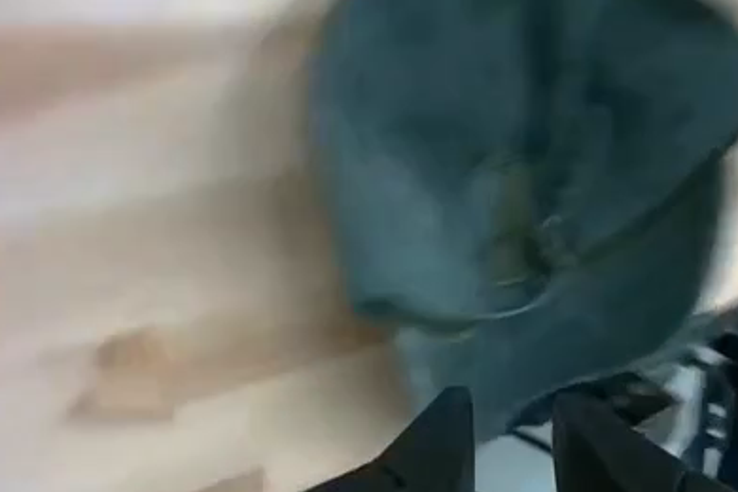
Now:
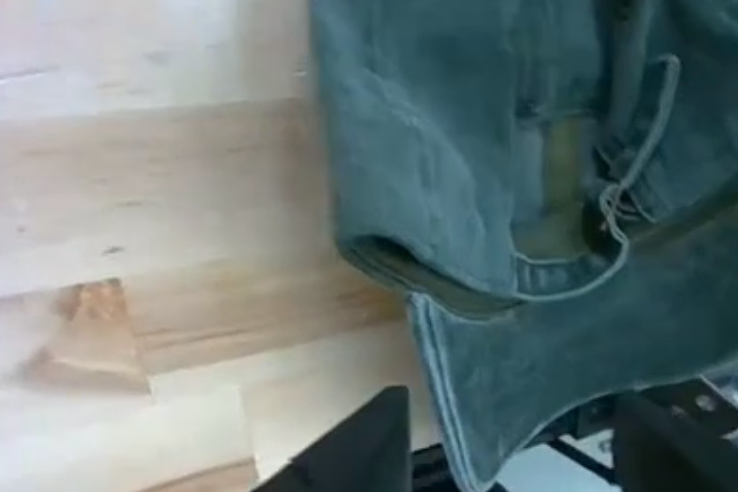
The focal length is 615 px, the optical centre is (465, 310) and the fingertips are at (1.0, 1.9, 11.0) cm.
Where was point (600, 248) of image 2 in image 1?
[544, 270]
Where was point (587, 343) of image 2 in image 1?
[540, 346]
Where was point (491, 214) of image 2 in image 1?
[457, 255]
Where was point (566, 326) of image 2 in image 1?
[523, 333]
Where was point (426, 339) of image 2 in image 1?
[412, 362]
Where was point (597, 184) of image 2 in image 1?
[536, 217]
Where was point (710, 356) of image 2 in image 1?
[639, 350]
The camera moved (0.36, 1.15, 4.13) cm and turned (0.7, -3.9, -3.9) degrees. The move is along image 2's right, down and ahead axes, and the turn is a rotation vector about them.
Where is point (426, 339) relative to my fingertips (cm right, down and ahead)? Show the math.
In image 1: (412, 362)
Lens distortion: small
Corrected for the turn = (412, 362) rotated by (-0.7, 3.9, 3.9) degrees = (450, 367)
Parallax in y = 367 - 339 = 28 px
Pixels from centre = 367 - 310 = 57 px
Depth = (focal length · move down - pixels from centre · move ahead) / parallax = (615 · 1.15 - 57 · 4.13) / 28 = (707.25 - 235.41) / 28 = 471.84 / 28 = 16.9 cm
Right of the camera = (x - centre x) · depth / focal length = (426 - 465) · 16.9 / 615 = -1.1 cm
Down from the camera = (y - centre y) · depth / focal length = (339 - 310) · 16.9 / 615 = 0.8 cm
Offset = (right, down, depth) - fingertips = (-1.1, 0.8, 16.9) - (1.0, 1.9, 11.0) = (-2.1, -1.1, 5.9) cm
Between the fingers? no
